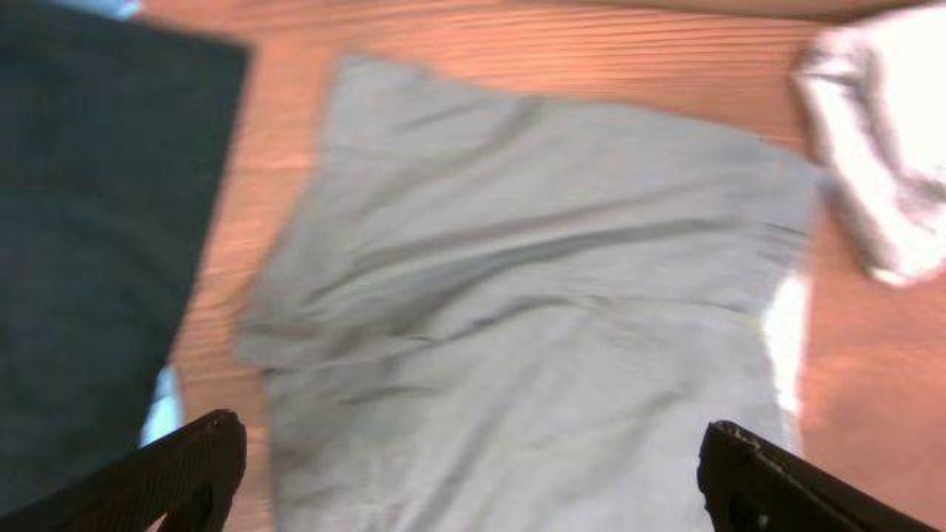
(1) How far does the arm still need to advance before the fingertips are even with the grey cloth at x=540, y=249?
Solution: 34.2 cm
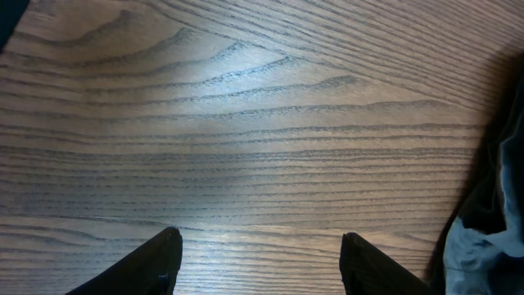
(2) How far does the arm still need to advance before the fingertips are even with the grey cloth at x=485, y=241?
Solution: 12.2 cm
